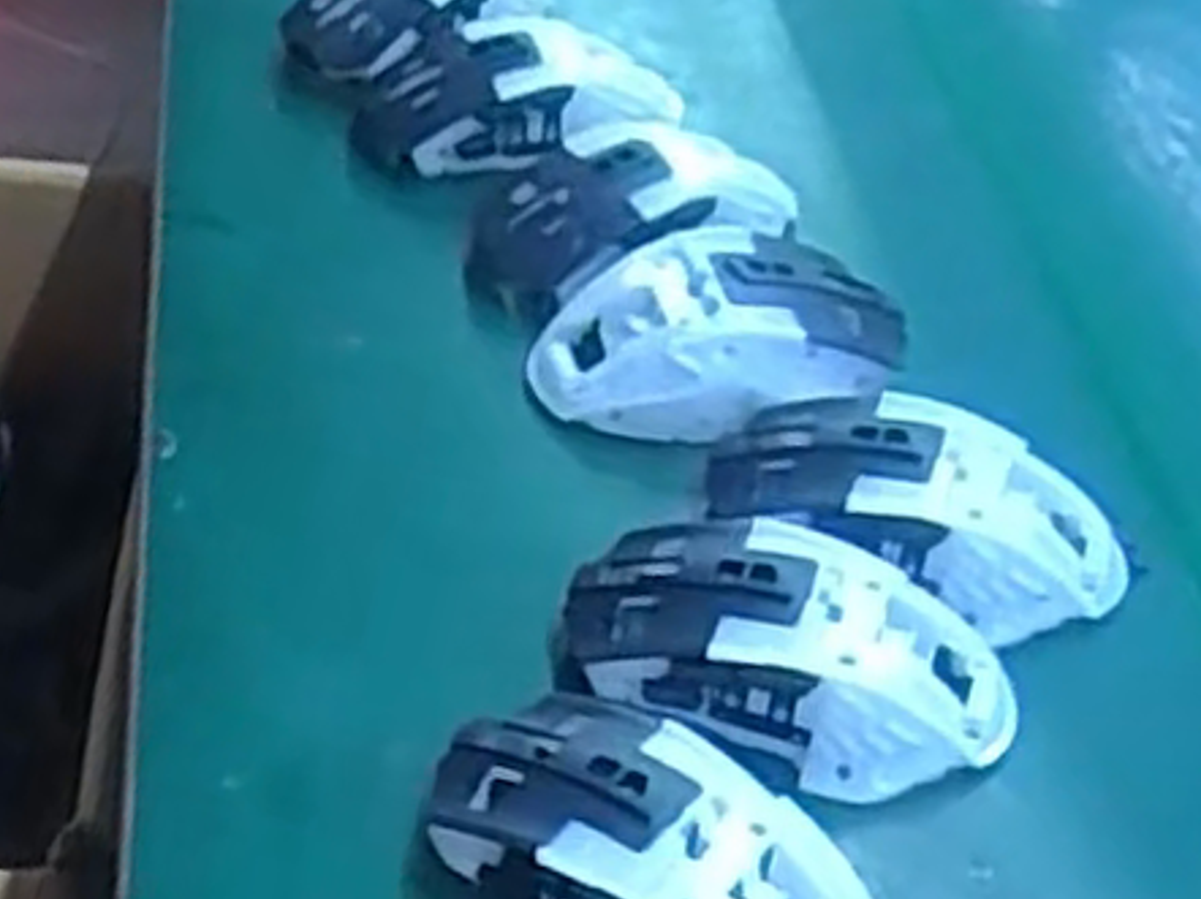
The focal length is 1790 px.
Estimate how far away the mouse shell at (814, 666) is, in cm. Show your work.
Opposite edges: (584, 563), (1007, 753)
True size ≈ 12.1 cm
Size in pixels = √((1007 - 584)² + (753 - 563)²) = 464 px
Depth = focal length · true size / size in pixels = 1790 · 12.1 / 464 = 46.7 cm
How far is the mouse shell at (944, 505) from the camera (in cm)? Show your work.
Opposite edges: (744, 426), (1123, 605)
True size ≈ 11.7 cm
Size in pixels = √((1123 - 744)² + (605 - 426)²) = 419 px
Depth = focal length · true size / size in pixels = 1790 · 11.7 / 419 = 50.0 cm
